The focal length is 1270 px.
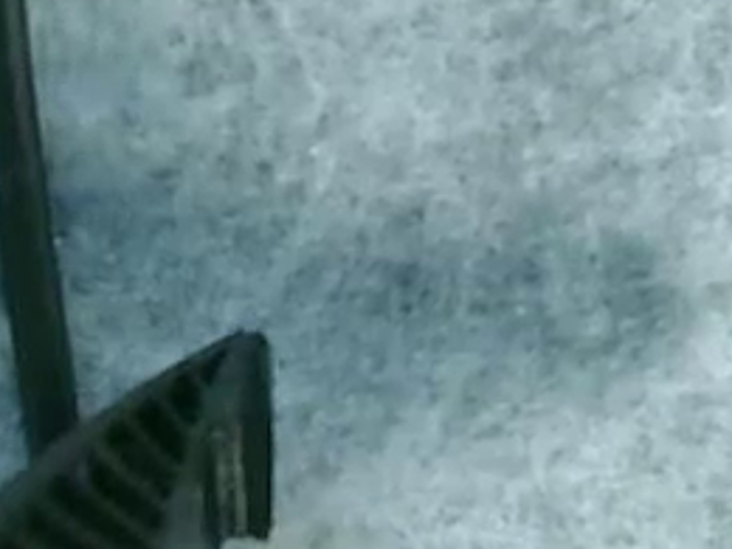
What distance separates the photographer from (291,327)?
0.13 metres

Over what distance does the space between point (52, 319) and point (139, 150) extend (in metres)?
0.02

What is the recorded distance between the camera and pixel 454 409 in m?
0.14

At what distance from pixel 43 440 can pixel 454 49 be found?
0.06m

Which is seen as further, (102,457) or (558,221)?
(558,221)

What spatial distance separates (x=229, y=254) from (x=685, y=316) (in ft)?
0.16

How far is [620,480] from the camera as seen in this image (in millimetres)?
138

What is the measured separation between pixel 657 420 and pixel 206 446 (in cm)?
5.4

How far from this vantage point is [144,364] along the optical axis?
0.436 ft

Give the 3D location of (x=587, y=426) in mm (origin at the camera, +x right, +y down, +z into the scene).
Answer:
(24, 16, 137)

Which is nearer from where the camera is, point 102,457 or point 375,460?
point 102,457

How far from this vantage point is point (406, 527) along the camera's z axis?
5.38 inches

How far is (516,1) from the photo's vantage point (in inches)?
5.16

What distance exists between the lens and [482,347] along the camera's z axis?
5.32 inches

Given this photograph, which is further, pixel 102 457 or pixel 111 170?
pixel 111 170

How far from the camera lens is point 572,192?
13.4cm

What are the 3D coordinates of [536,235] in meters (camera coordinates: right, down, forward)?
(0.018, -0.004, 0.134)
